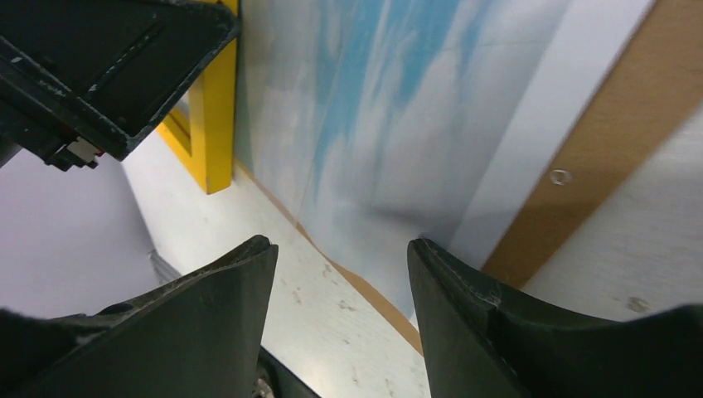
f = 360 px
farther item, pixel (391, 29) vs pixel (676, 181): pixel (391, 29)
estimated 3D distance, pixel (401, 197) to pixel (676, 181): 8.6 centimeters
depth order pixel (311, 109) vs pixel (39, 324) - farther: pixel (311, 109)
